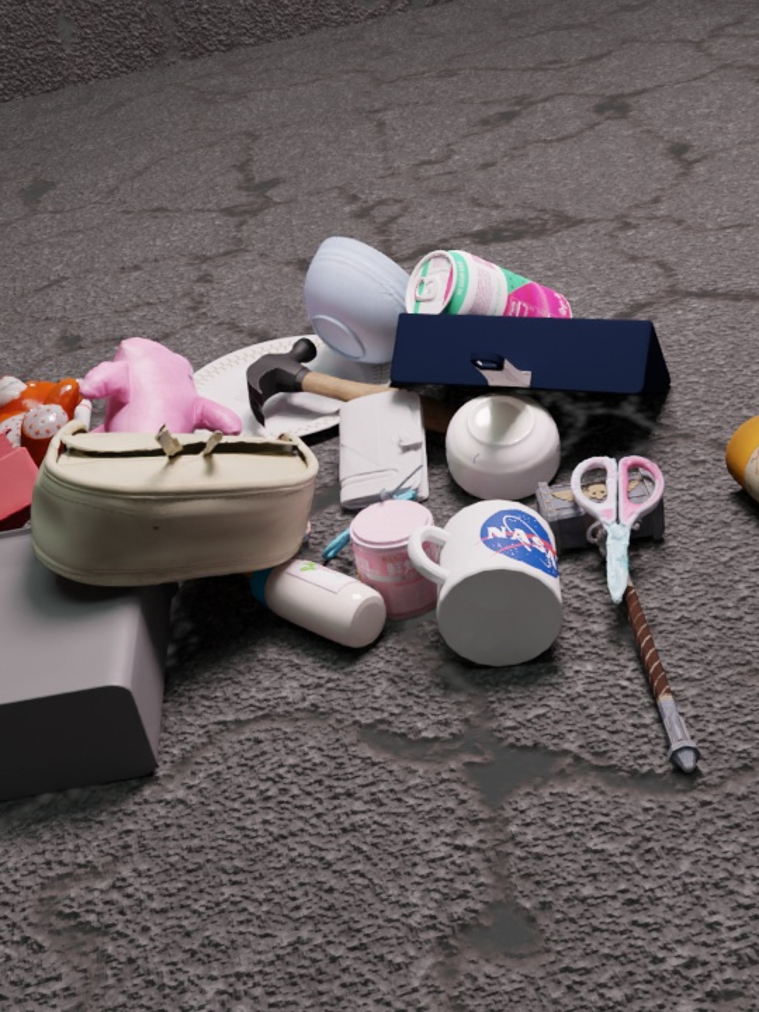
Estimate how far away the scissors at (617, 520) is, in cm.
100.4
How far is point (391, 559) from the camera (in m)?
1.00
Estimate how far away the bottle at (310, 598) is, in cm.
103.6
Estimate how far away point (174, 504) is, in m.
0.95
